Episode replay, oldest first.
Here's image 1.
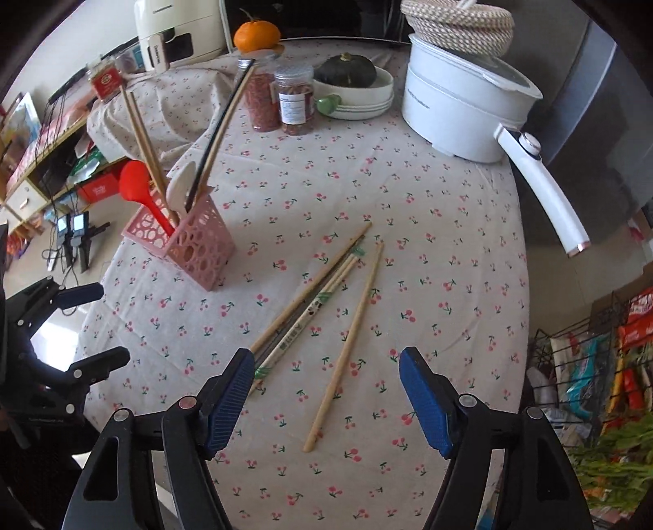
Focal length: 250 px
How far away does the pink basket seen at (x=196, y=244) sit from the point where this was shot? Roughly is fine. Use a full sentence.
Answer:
The scene depth at the pink basket seen at (x=196, y=244) is 21 cm.
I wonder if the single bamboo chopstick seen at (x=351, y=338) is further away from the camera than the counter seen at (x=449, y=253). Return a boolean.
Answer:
false
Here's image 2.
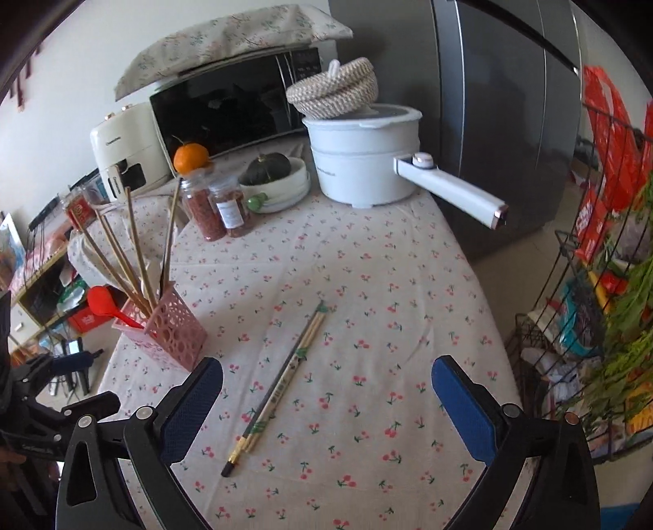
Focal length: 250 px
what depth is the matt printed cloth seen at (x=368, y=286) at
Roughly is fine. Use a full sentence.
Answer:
Relative to the camera, the matt printed cloth seen at (x=368, y=286) sits at a depth of 34 cm.
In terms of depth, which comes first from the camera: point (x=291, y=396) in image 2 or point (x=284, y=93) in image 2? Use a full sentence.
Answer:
When point (x=291, y=396) in image 2 and point (x=284, y=93) in image 2 are compared by distance to the camera, the closer is point (x=291, y=396) in image 2.
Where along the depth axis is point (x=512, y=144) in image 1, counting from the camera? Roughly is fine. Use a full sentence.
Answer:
Along the camera's viewing axis, point (x=512, y=144) in image 1 is 24 cm out.
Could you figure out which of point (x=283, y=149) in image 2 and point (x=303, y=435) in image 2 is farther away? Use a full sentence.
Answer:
Given point (x=283, y=149) in image 2 and point (x=303, y=435) in image 2, the farther one from the lens is point (x=283, y=149) in image 2.
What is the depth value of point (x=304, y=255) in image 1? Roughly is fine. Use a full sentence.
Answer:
The photo places point (x=304, y=255) in image 1 at a depth of 28 cm.
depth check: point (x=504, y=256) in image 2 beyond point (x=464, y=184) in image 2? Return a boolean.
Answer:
true
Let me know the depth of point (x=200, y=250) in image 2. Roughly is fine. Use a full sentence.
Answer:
The distance between the lens and point (x=200, y=250) in image 2 is 46 cm.
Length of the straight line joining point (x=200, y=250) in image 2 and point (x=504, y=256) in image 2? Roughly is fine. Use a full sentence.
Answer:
A straight line from point (x=200, y=250) in image 2 to point (x=504, y=256) in image 2 would be 93 cm long.
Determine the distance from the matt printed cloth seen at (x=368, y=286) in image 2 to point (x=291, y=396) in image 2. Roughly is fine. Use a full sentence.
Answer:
Point (x=291, y=396) in image 2 lies at a distance from the matt printed cloth seen at (x=368, y=286) in image 2 of about 18 cm.
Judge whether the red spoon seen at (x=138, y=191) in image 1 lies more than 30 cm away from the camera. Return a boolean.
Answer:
false
